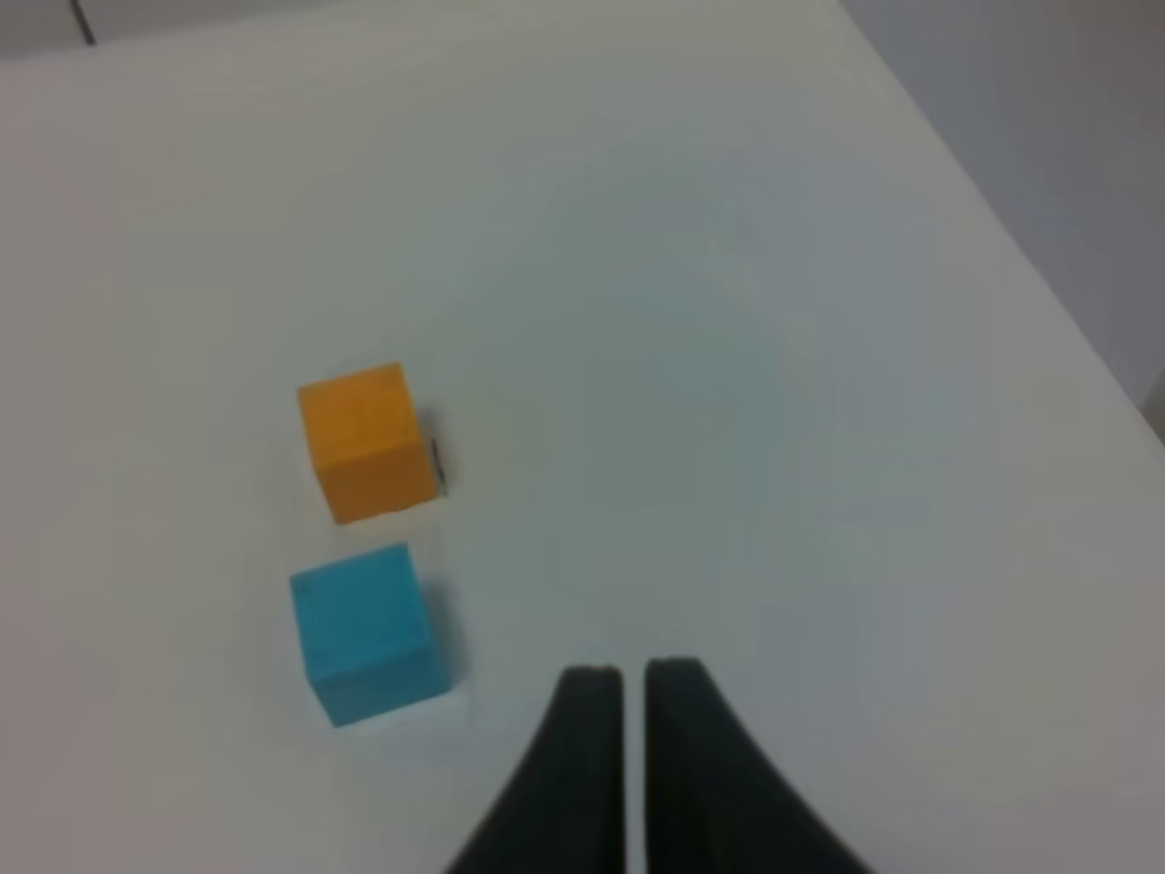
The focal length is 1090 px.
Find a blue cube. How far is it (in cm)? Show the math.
Position in the image: (366, 629)
Opposite edges: (343, 561), (391, 708)
Apparent size = √((391 − 343)² + (708 − 561)²) = 155 px
Physical size ≈ 5.2 cm
Distance from the camera = focal length × physical size ÷ apparent size = 1090 × 5.2 ÷ 155 = 36.6 cm
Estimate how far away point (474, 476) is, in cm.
44.0
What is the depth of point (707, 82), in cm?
59.5
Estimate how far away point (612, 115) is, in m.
0.58
